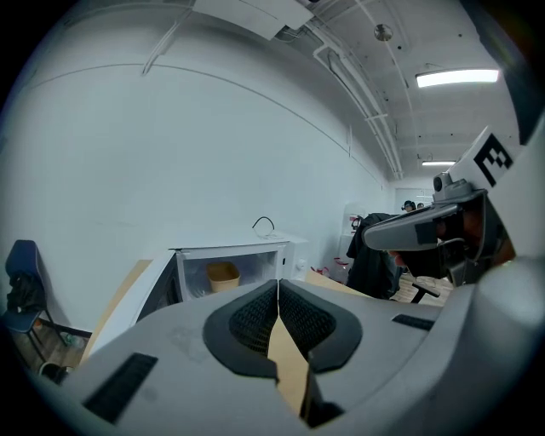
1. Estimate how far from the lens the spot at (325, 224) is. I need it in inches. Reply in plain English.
The camera sees the spot at (325, 224) at a depth of 58.6 in.
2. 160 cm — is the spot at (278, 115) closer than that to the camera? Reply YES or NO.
YES
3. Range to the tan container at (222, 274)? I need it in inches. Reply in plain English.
Relative to the camera, the tan container at (222, 274) sits at a depth of 19.9 in.
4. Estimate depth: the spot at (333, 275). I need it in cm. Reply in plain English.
The spot at (333, 275) lies at roughly 169.8 cm from the camera.
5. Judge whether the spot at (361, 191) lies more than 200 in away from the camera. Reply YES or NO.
NO
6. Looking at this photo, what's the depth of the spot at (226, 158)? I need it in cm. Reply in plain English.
The range from the camera to the spot at (226, 158) is 78.2 cm.
